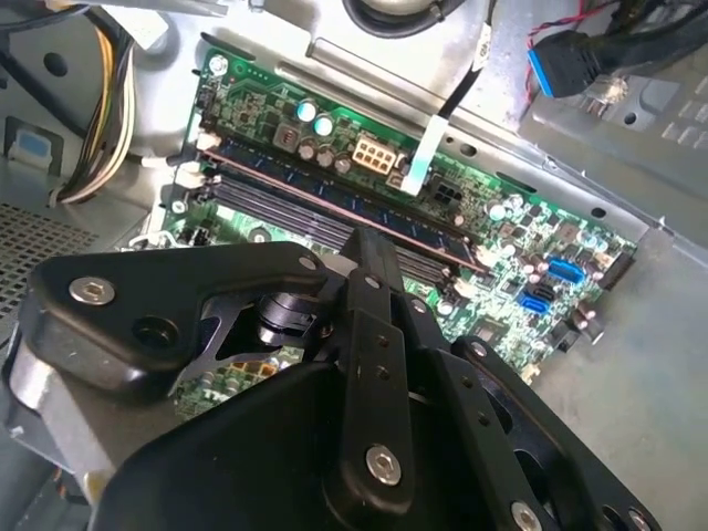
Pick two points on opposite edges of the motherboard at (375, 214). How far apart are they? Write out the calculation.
Actual size ≈ 24.1 cm
Opposite edges: (187, 138), (594, 304)
Apparent size = √((594 − 187)² + (304 − 138)²) = 440 px
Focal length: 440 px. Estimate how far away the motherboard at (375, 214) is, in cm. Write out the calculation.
Depth = focal length × actual size ÷ apparent size = 440 × 24.1 ÷ 440 = 24.1 cm
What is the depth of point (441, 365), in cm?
9.4
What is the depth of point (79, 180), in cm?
20.6
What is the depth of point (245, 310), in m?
0.106
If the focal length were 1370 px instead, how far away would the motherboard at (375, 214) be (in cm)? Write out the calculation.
Depth = focal length × actual size ÷ apparent size = 1370 × 24.1 ÷ 440 = 75.0 cm
